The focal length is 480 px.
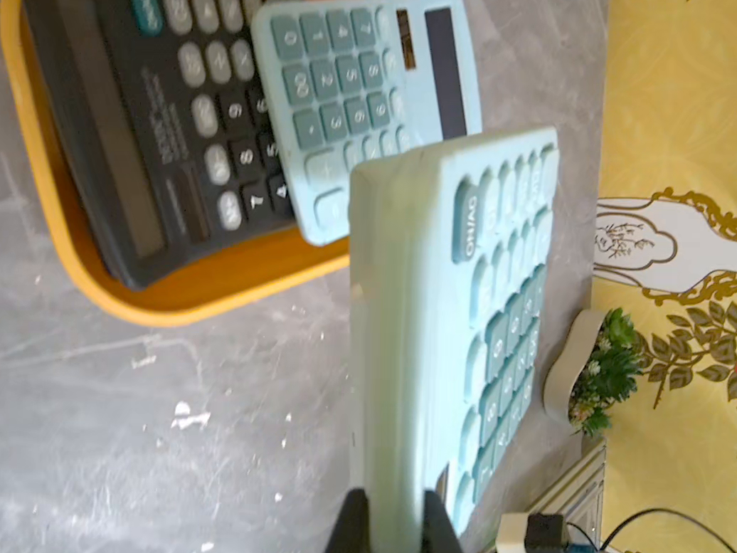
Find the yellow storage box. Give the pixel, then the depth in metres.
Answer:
[31, 127], 0.182 metres

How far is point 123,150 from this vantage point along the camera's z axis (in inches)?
7.74

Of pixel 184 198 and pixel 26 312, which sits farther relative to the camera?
pixel 26 312

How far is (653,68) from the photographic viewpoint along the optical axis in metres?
0.66

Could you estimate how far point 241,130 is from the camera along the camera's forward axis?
23.7 centimetres

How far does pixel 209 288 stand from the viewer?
0.25m

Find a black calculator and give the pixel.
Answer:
(141, 113)

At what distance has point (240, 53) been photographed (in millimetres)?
232

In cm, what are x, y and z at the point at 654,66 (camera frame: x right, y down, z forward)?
(41.6, -28.6, 66.0)

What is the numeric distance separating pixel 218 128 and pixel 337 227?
81mm

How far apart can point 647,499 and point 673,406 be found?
6.44 inches

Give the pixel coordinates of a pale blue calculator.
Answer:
(445, 290)

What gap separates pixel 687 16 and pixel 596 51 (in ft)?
0.48

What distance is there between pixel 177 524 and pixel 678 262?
0.70 m

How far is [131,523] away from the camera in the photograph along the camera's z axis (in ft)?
0.97

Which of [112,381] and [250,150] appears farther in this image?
[112,381]

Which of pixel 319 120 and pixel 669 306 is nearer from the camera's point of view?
pixel 319 120

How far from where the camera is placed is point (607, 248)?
0.76 m

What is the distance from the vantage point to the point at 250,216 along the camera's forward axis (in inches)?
9.71

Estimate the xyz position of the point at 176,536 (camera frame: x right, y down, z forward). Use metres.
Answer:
(-0.121, 0.153, 0.317)
